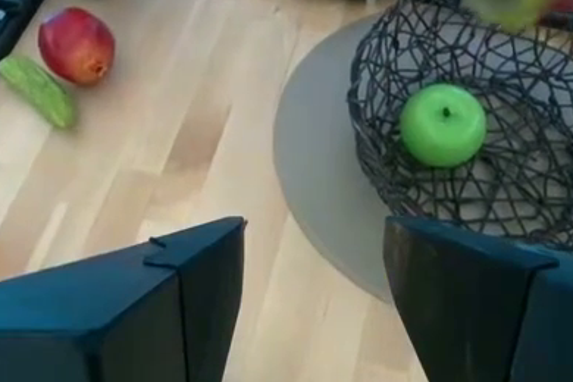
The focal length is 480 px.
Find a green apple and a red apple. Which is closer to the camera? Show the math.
Green apple: pixel (444, 124), depth: about 43.8 cm
Red apple: pixel (75, 35), depth: about 50.3 cm
Compare the depths: 43.8 < 50.3
Answer: green apple
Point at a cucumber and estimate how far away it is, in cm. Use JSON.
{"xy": [22, 72], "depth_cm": 52.3}
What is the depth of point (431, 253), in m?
0.087
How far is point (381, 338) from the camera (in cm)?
43.2
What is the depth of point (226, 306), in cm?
9.1
